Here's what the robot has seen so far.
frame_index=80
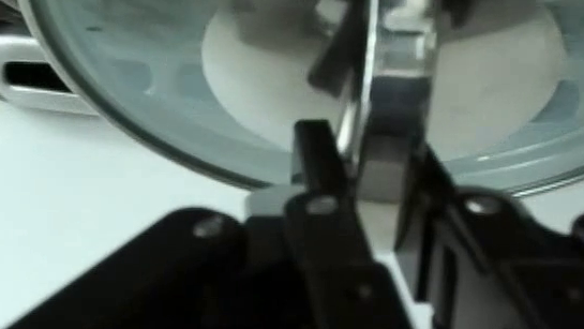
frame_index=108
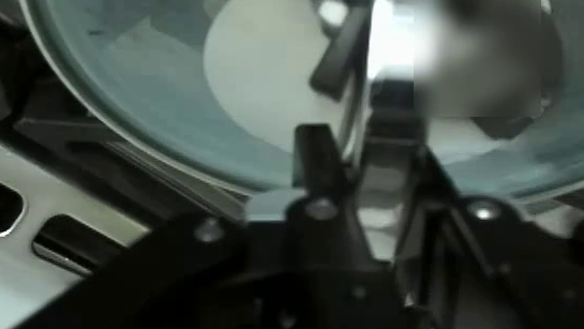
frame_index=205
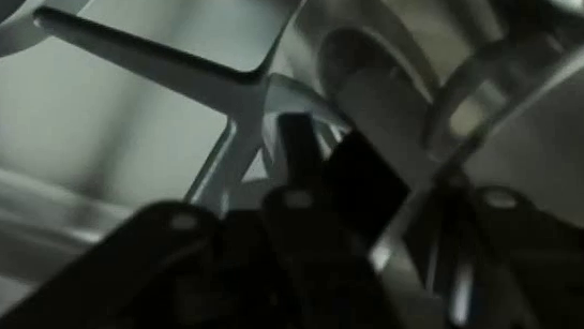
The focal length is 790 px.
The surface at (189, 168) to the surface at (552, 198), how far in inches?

Estimated: 5.6 in.

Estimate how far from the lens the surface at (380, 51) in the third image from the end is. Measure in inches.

6.0 in.

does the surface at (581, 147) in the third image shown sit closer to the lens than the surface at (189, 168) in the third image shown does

yes

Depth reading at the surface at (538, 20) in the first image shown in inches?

Around 6.7 in.

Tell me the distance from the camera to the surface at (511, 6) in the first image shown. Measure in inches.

About 6.6 in.

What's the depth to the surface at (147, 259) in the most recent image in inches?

The camera is 4.4 in from the surface at (147, 259) in the most recent image.

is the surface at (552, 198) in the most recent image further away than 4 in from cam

yes

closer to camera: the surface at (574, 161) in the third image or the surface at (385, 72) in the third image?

The surface at (385, 72) in the third image is nearer.

